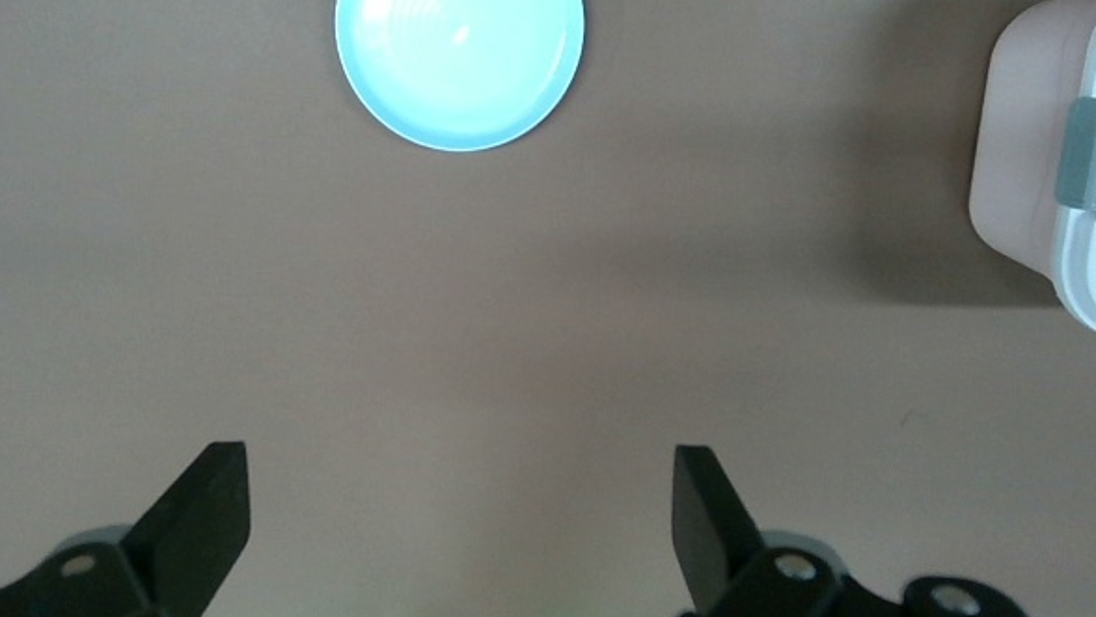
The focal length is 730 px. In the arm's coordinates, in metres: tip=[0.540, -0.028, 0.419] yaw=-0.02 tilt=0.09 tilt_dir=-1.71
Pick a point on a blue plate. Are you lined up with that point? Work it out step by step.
Blue plate: pixel (457, 23)
Where the gripper would land: (498, 195)
Gap right in the image ≈ -0.028 m
Gap up in the image ≈ 0.134 m
Image right, in the arm's axes = (cos(yaw), sin(yaw)) = (cos(-0.02), sin(-0.02)) = (1.000, -0.020)
Image up, in the arm's axes = (-sin(yaw), cos(yaw)) = (0.020, 1.000)
Move = gap right × image right + gap up × image up = -0.028 × (1.000, -0.020) + 0.134 × (0.020, 1.000) = (-0.025, 0.135) m
New position = tip + move = (0.540, -0.028) + (-0.025, 0.135) = (0.515, 0.107) m
Distance to move = √((-0.025)² + 0.135²) = 0.137 m
Lined up (within 0.02 m)? 0.137 ≥ 0.02, so no
